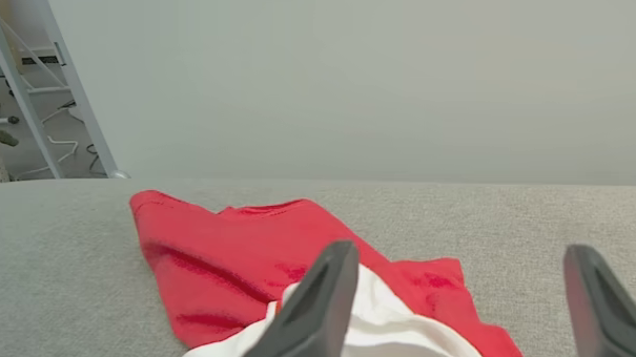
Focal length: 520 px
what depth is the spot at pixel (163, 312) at That's 34.7 centimeters.
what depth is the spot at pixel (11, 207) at That's 56.9 centimeters.
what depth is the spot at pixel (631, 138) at That's 55.5 centimeters.
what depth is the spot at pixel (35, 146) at That's 199.6 centimeters.
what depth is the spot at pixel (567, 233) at That's 34.2 centimeters.
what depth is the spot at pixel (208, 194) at That's 51.8 centimeters.
